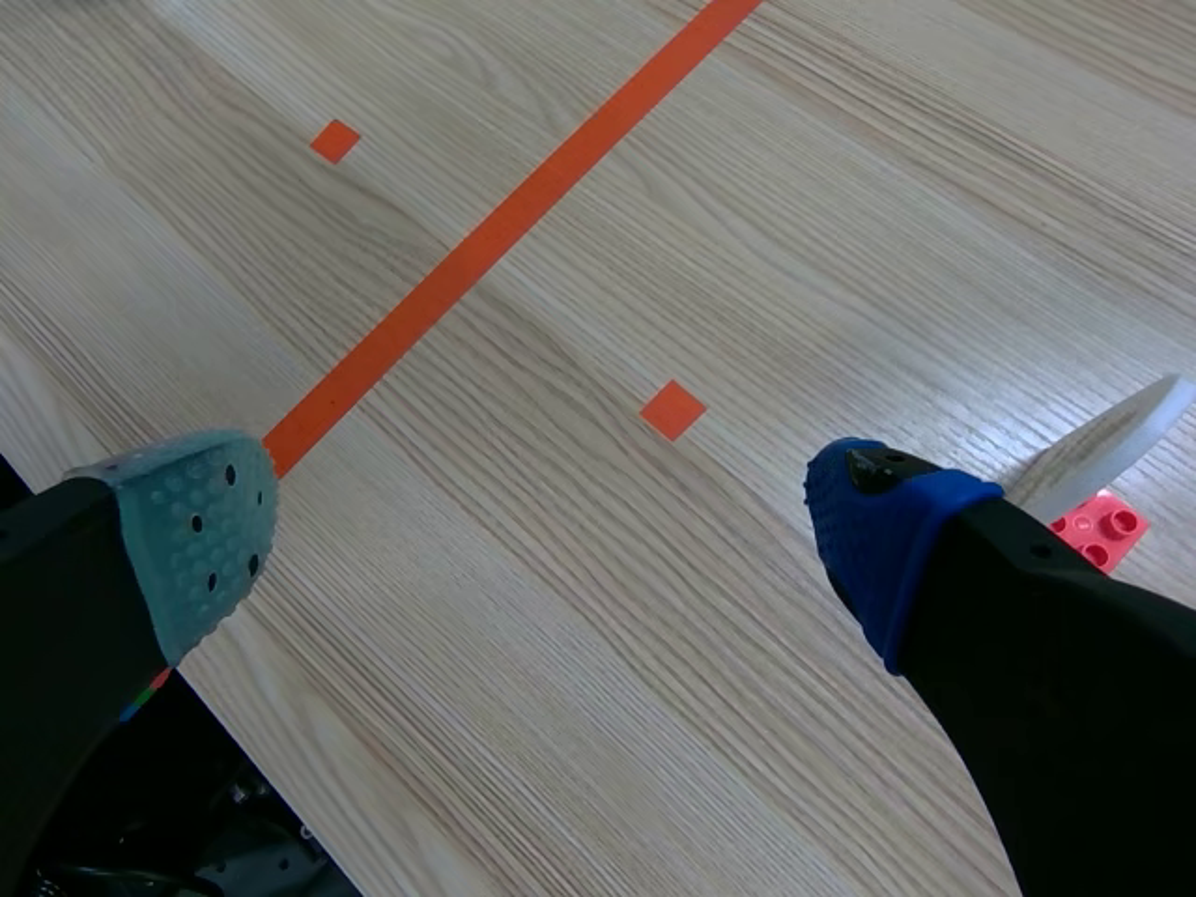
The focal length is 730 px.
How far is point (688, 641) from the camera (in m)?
0.271
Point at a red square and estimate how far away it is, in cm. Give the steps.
Location: (675, 410)
Opposite edges: (656, 427), (689, 394)
Span in the image = sqrt((689 - 656)**2 + (427 - 394)**2) = 47 px
True span ~ 1.9 cm
Distance = focal length * true span / span in the image = 730 * 1.9 / 47 = 29.5 cm
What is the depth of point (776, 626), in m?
0.269
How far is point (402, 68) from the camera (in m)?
0.366
